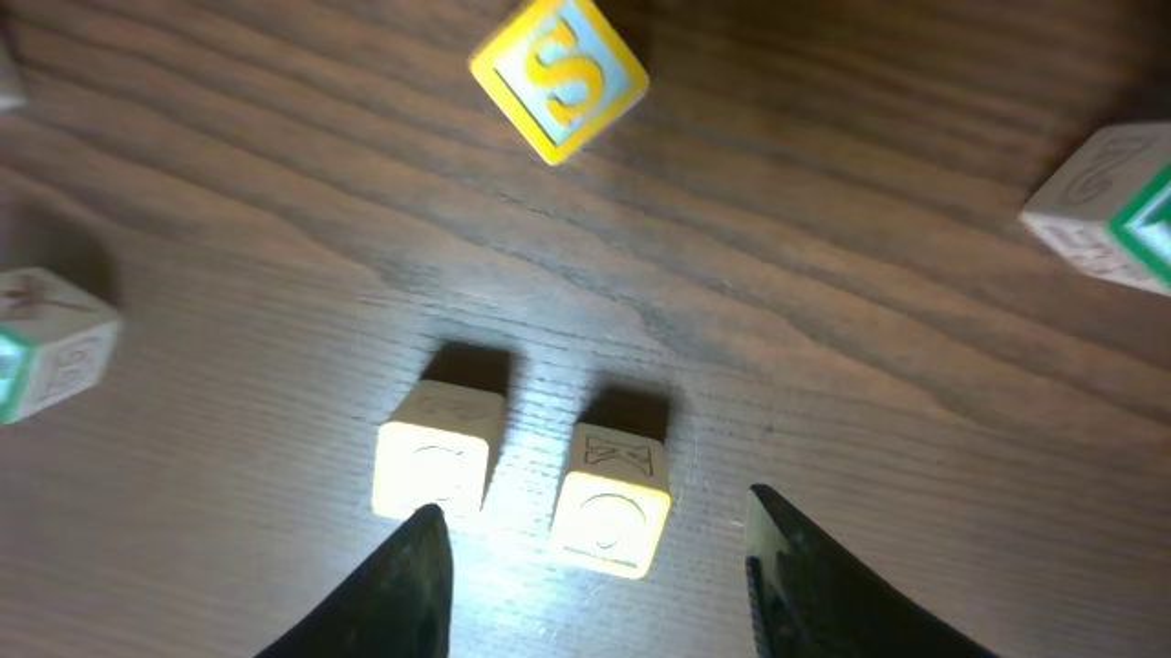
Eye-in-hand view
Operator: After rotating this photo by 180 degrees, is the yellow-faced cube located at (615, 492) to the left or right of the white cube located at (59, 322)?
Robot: Left.
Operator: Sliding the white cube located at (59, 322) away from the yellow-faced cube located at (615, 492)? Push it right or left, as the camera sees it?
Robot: Left.
